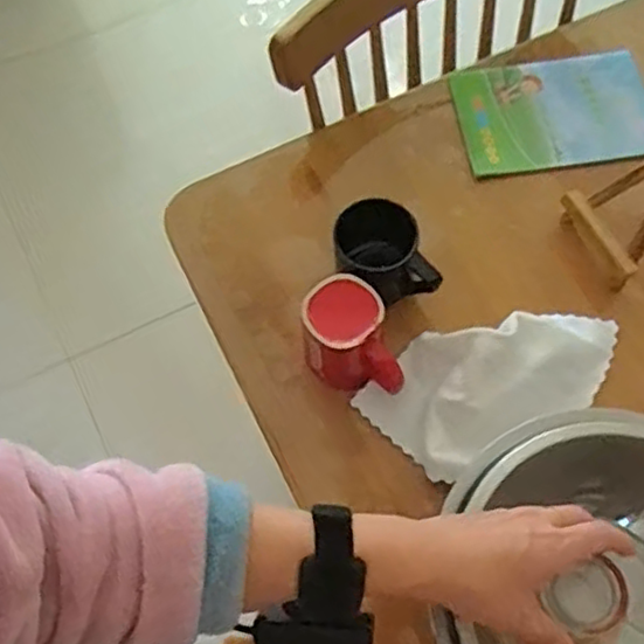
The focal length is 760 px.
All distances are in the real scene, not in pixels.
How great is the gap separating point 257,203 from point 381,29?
0.726 ft

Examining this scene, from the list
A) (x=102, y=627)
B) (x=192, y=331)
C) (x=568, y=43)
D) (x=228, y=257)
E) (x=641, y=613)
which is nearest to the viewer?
(x=102, y=627)

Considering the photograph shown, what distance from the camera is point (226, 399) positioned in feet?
5.326

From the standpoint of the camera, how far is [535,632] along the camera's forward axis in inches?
17.17

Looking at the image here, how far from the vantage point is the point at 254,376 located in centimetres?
69.6

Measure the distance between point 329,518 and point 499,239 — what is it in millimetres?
415

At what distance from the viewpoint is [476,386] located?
644 millimetres

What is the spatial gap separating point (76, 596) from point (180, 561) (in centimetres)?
5.0

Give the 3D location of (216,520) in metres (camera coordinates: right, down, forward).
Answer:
(-0.054, 0.102, 0.393)

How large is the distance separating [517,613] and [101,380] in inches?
51.39

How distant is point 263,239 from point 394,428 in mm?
237

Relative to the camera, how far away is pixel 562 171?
2.532 feet

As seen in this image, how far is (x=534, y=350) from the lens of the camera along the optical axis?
0.649 metres

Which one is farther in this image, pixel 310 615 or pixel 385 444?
pixel 385 444

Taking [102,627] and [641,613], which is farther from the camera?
[641,613]

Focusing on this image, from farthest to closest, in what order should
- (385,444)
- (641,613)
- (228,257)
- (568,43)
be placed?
1. (568,43)
2. (228,257)
3. (385,444)
4. (641,613)

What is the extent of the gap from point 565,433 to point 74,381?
126.7 cm

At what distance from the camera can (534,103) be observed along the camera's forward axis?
80.3 cm

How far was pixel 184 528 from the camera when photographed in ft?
1.269

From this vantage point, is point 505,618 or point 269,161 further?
point 269,161

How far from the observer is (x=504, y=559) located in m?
0.425

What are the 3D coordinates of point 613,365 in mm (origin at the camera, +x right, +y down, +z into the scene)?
(267, 40, 685)

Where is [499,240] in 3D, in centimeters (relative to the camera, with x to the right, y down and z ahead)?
(17.7, -8.1, 75.0)
